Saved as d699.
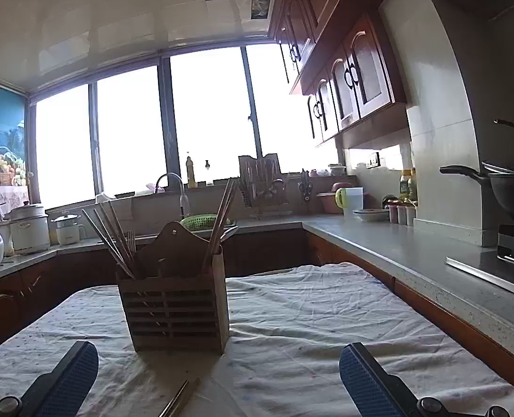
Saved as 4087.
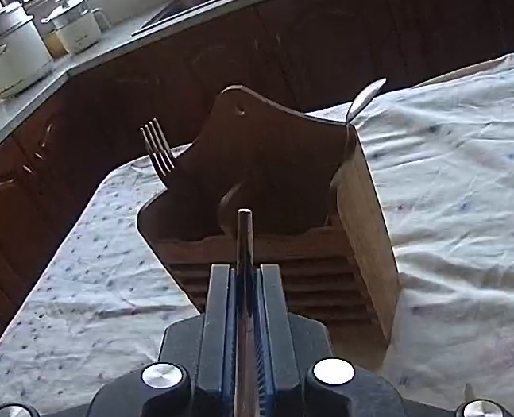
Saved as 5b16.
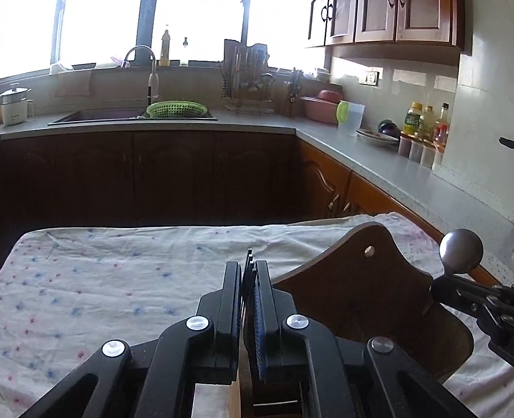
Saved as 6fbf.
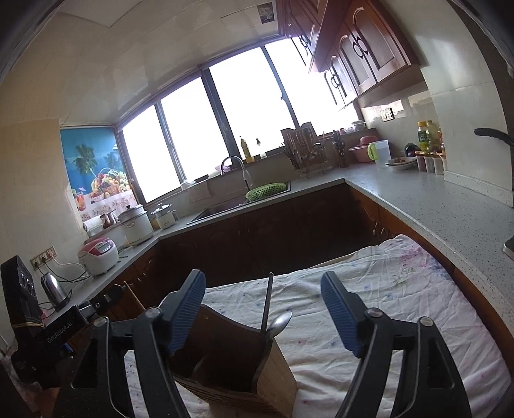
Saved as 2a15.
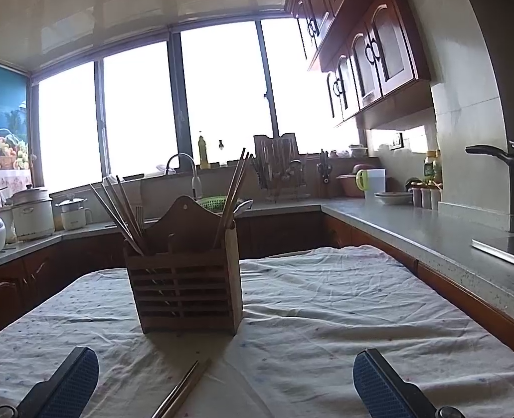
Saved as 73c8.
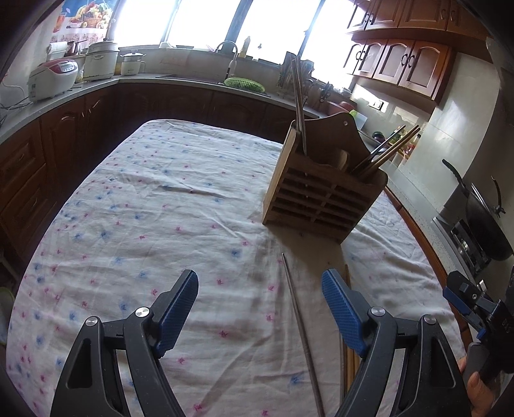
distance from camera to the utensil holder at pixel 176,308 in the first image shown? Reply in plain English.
Measured from the camera, the utensil holder at pixel 176,308 in the first image shown is 36.4 centimeters away.
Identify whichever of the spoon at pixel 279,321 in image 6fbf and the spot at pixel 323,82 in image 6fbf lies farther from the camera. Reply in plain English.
Of the two, the spoon at pixel 279,321 in image 6fbf and the spot at pixel 323,82 in image 6fbf, the farther is the spot at pixel 323,82 in image 6fbf.
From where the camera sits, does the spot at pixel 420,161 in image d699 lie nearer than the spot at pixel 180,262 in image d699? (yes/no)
no
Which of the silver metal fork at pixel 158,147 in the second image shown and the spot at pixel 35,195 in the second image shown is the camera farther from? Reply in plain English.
In terms of distance to the camera, between the silver metal fork at pixel 158,147 in the second image shown and the spot at pixel 35,195 in the second image shown the larger belongs to the spot at pixel 35,195 in the second image shown.
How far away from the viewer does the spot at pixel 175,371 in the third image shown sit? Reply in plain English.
The spot at pixel 175,371 in the third image shown is at a depth of 5.5 centimeters.
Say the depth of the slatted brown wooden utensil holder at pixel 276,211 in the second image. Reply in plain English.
Seen from the camera, the slatted brown wooden utensil holder at pixel 276,211 in the second image lies at a depth of 31.5 centimeters.
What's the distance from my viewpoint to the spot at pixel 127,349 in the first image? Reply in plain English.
Along the camera's viewing axis, the spot at pixel 127,349 in the first image is 37.2 centimeters out.
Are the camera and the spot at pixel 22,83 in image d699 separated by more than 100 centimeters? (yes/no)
yes
